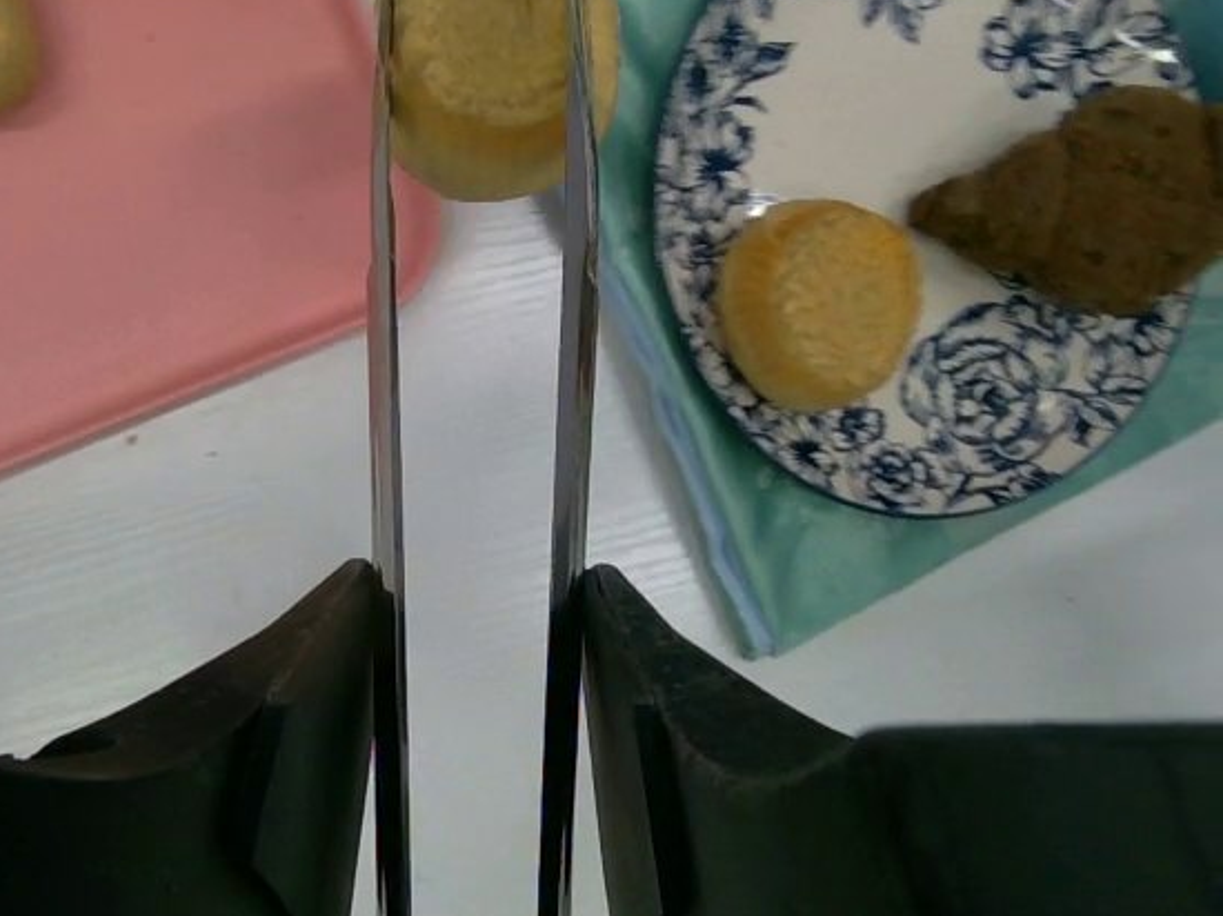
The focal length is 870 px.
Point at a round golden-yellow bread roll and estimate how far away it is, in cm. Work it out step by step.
Pixel: (819, 279)
Edge pixels: (818, 201), (818, 410)
Apparent size = 410 - 201 = 209 px
Actual size ≈ 6.3 cm
Distance = focal length · actual size / apparent size = 870 · 6.3 / 209 = 26.2 cm
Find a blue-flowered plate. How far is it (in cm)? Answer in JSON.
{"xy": [859, 70], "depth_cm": 29.6}
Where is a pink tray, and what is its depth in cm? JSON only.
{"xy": [30, 285], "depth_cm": 25.3}
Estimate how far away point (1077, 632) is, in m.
0.350
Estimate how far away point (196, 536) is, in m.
0.272
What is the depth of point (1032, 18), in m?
0.305
